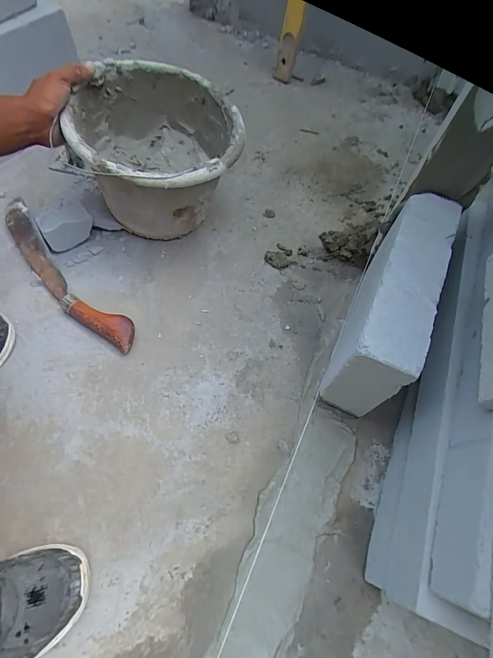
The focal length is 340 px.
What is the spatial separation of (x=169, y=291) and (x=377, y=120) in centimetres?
71.9

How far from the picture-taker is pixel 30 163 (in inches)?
29.14

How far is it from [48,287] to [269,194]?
47.8 centimetres

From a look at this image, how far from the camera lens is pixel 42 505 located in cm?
46.7

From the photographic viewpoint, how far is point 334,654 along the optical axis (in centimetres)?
42.0

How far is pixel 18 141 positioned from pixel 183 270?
30.3cm

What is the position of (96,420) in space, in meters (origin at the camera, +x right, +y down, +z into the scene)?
(-0.227, 0.138, 0.520)

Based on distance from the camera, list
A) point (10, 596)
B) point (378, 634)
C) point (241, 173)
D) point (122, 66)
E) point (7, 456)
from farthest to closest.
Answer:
point (241, 173)
point (122, 66)
point (7, 456)
point (378, 634)
point (10, 596)

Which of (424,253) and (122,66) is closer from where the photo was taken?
(424,253)

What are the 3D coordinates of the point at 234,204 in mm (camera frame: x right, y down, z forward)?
(-26, -265, 732)

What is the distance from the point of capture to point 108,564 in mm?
439

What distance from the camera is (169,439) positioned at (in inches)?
20.31

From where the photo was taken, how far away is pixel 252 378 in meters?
0.571

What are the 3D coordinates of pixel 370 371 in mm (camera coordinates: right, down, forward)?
(187, 65, 517)

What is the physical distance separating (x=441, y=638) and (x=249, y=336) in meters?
0.478

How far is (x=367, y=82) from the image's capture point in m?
0.941

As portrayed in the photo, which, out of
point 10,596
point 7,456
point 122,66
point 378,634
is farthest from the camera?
point 122,66

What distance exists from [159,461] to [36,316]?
1.081ft

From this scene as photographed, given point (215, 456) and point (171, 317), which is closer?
point (215, 456)

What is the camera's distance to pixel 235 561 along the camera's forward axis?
453 millimetres

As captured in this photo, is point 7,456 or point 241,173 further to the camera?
point 241,173

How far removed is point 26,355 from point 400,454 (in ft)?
1.986

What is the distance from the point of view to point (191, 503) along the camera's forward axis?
480 mm
